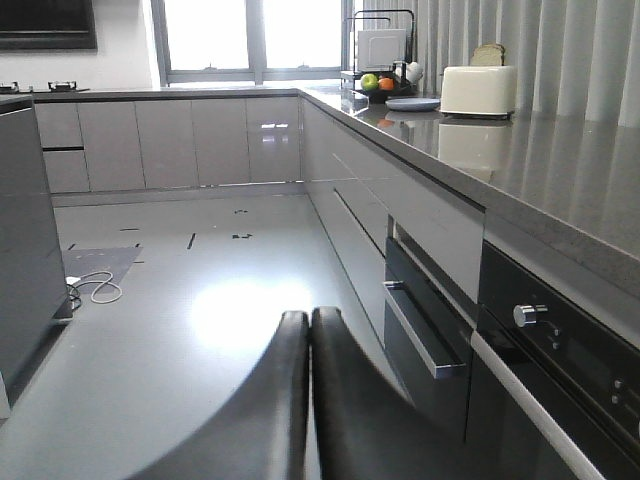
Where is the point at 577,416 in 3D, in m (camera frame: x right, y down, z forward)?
(0.332, 0.245, 0.614)

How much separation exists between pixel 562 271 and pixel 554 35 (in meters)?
1.305

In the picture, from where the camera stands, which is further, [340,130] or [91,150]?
[91,150]

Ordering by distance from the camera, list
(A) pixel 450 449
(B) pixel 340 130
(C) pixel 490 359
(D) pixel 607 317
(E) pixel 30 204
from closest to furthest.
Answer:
(A) pixel 450 449 < (D) pixel 607 317 < (C) pixel 490 359 < (E) pixel 30 204 < (B) pixel 340 130

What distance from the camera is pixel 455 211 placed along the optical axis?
3.148 feet

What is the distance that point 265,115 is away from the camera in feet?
12.371

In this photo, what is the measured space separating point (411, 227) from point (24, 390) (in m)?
1.372

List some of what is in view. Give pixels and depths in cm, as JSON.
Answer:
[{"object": "dark grey block", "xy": [25, 240], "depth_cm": 173.8}, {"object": "oven knob", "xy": [527, 314], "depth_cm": 70.9}]

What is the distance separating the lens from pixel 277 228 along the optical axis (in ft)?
10.392

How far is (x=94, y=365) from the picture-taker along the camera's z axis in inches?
69.76

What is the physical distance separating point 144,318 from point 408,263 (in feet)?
4.127

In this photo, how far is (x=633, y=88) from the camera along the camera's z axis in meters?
1.325

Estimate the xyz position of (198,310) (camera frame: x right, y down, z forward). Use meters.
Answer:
(-0.472, 0.399, 2.139)

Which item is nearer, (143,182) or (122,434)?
(122,434)

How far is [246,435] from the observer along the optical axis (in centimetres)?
6.8

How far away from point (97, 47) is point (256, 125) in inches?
58.60

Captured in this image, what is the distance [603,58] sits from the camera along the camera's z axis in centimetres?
140.2

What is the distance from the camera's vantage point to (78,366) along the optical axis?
1.767 metres
